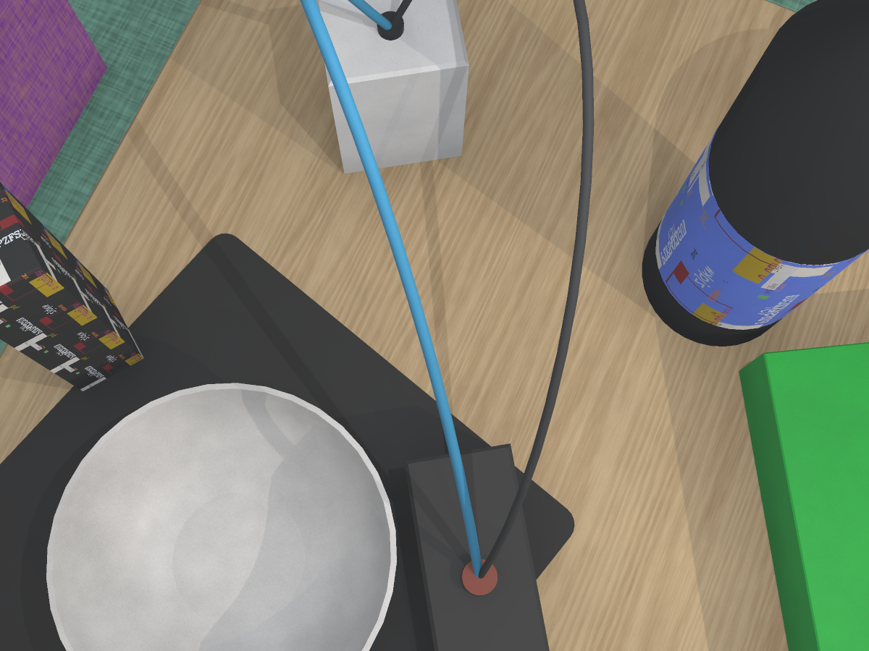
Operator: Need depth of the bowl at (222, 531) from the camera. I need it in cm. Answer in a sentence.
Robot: In camera coordinates, the bowl at (222, 531) has a depth of 59.6 cm.
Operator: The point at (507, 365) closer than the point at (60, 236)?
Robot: yes
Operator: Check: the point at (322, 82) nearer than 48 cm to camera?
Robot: no
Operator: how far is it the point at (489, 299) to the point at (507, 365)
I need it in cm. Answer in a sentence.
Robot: The actual distance between the point at (489, 299) and the point at (507, 365) is close to 4.1 cm.
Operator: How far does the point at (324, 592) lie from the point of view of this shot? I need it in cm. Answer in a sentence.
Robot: The range from the camera to the point at (324, 592) is 58.4 cm.
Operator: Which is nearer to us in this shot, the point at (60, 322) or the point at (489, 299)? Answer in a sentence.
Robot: Comparing the point at (60, 322) and the point at (489, 299), the smaller distance from the camera belongs to the point at (60, 322).
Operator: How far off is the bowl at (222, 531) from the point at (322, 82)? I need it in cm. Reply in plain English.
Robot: Straight-line distance, the point at (322, 82) to the bowl at (222, 531): 27.6 cm.
